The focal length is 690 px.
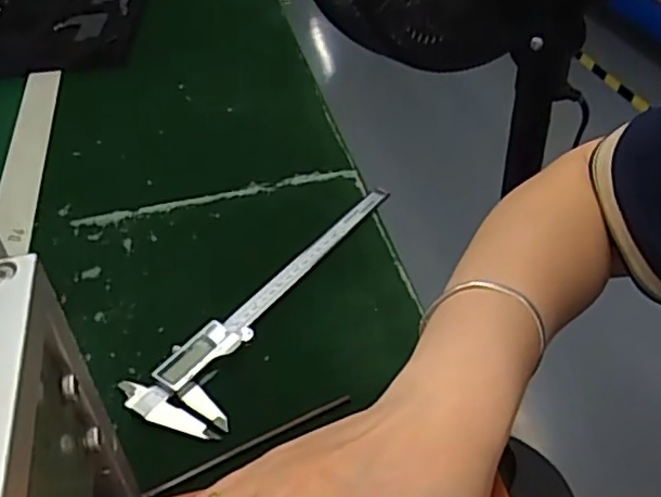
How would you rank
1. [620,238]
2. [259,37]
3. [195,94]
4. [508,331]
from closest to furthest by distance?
1. [508,331]
2. [620,238]
3. [195,94]
4. [259,37]

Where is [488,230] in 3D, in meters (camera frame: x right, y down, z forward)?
(0.087, -0.010, 0.382)

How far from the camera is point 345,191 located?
2.070 ft

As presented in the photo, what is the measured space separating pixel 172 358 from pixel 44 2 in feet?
2.350

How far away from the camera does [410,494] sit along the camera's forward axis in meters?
0.223

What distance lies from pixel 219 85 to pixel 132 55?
0.472ft

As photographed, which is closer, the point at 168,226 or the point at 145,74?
the point at 168,226

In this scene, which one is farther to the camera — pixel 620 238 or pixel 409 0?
pixel 409 0

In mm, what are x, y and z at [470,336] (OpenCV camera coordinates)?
(60, 38, 298)

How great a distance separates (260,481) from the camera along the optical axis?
23.0 cm

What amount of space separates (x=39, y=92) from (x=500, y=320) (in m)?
0.716

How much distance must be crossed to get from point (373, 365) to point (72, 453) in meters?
0.286

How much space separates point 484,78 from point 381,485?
52.7 centimetres

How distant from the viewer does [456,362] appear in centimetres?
28.5

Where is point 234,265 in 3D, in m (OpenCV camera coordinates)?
(-0.079, 0.014, 0.572)

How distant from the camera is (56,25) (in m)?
0.925

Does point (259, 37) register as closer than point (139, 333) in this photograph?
No

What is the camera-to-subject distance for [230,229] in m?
0.602

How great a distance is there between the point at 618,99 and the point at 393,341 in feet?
7.327

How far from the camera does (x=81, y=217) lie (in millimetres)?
614

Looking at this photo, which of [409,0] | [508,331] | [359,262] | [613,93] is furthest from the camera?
[613,93]

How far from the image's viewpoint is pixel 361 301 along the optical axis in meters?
0.524

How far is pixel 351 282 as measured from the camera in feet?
1.762
